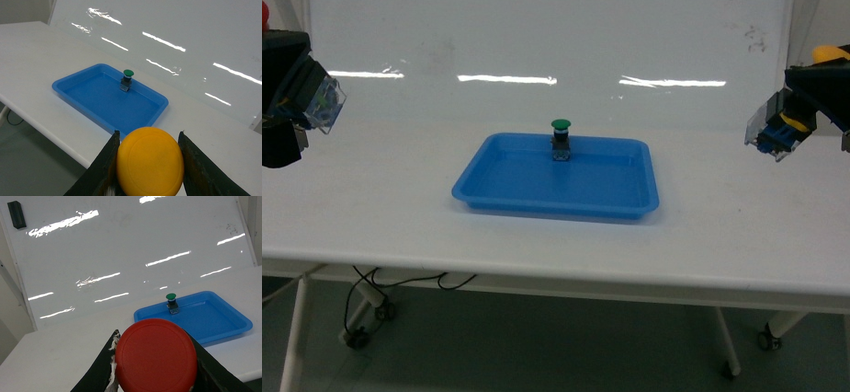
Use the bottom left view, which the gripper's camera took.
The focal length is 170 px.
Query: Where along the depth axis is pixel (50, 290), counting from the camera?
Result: Estimated at 32.4 in.
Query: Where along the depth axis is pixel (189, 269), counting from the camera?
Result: Estimated at 32.2 in.
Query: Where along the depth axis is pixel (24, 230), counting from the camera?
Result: Estimated at 31.8 in.
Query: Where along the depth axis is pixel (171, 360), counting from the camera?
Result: Estimated at 2.8 in.
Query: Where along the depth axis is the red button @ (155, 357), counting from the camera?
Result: Estimated at 2.9 in.
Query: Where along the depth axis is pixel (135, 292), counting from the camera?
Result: Estimated at 32.4 in.
